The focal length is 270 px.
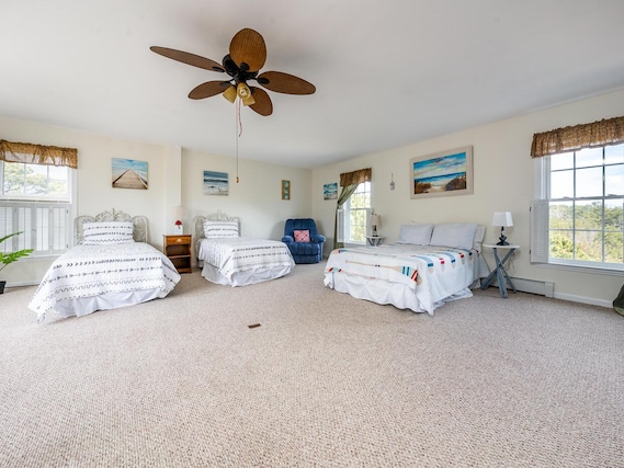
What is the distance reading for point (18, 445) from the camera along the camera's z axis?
1261 millimetres

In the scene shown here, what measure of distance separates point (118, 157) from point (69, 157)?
66 centimetres

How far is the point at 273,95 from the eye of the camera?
316cm

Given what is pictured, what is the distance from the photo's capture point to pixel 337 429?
1.32 meters

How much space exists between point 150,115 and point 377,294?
153 inches

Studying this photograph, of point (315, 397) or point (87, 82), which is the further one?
point (87, 82)

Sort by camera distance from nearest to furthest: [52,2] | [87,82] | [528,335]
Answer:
[52,2], [528,335], [87,82]

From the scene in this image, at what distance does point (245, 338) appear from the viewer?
2348mm

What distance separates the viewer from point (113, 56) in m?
2.43

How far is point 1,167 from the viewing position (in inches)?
161

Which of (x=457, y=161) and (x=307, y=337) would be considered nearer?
(x=307, y=337)

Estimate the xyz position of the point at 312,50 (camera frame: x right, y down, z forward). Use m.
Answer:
(0.00, -1.57, 2.30)

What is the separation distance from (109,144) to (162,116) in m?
1.76

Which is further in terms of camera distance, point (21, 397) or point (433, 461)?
point (21, 397)

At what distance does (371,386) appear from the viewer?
165cm

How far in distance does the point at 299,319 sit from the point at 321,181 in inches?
194

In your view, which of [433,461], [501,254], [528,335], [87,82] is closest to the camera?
[433,461]

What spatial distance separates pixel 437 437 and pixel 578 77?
11.9 ft

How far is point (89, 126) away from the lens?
428 cm

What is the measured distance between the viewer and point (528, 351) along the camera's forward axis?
2048 mm

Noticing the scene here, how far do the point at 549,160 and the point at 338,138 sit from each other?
120 inches

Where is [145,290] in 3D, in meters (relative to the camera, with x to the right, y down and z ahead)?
(-2.04, 0.70, 3.34)

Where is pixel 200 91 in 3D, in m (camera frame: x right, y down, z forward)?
(-1.00, -1.28, 2.43)
